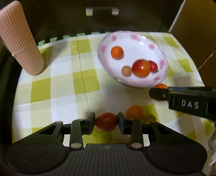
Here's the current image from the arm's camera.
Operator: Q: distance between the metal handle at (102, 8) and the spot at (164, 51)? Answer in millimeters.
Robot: Roughly 242mm in a straight line.
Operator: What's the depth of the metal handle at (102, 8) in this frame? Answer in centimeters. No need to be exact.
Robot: It's roughly 22cm from the lens.
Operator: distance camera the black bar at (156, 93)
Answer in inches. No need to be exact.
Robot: I'd say 6in.
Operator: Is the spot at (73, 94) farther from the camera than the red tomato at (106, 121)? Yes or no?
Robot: yes
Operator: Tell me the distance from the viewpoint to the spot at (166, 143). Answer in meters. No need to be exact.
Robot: Maybe 0.06m.
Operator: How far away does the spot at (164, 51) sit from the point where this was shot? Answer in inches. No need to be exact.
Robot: The depth is 12in.
